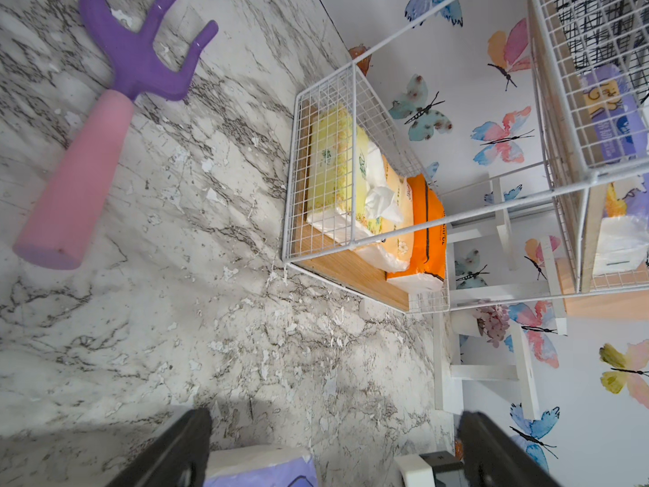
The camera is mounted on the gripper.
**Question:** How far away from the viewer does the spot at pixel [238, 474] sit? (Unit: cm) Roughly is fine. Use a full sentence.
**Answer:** In this image, the depth of the spot at pixel [238, 474] is roughly 16 cm.

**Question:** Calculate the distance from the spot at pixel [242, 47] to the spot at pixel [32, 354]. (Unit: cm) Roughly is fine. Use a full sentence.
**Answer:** A string stretched from the spot at pixel [242, 47] to the spot at pixel [32, 354] would measure 28 cm.

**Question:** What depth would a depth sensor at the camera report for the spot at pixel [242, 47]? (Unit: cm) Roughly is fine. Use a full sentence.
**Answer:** From the lens, the spot at pixel [242, 47] is about 30 cm away.

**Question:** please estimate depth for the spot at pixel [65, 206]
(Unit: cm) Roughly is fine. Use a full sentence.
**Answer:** Seen from the camera, the spot at pixel [65, 206] lies at a depth of 15 cm.

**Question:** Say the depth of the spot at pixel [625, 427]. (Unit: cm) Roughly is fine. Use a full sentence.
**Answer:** From the lens, the spot at pixel [625, 427] is about 53 cm away.

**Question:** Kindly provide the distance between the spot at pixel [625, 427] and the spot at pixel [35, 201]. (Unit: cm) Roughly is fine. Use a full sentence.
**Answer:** Measured in 3D, the distance from the spot at pixel [625, 427] to the spot at pixel [35, 201] is 87 cm.

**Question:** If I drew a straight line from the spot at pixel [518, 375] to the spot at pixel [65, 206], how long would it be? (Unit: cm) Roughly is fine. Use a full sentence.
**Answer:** The direct distance between the spot at pixel [518, 375] and the spot at pixel [65, 206] works out to 63 cm.

